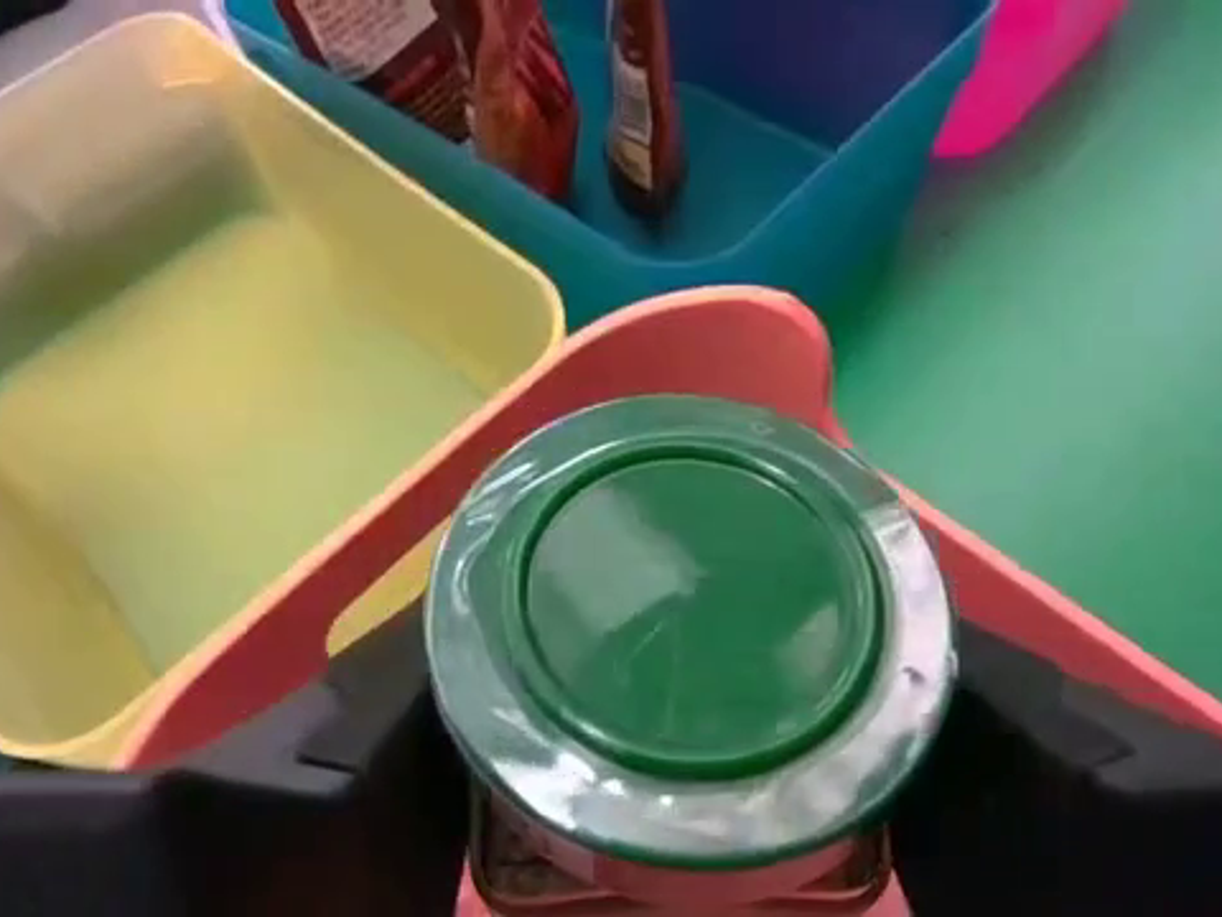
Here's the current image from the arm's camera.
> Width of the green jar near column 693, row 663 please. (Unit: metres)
0.043 metres
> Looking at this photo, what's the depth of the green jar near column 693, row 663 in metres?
0.065 metres
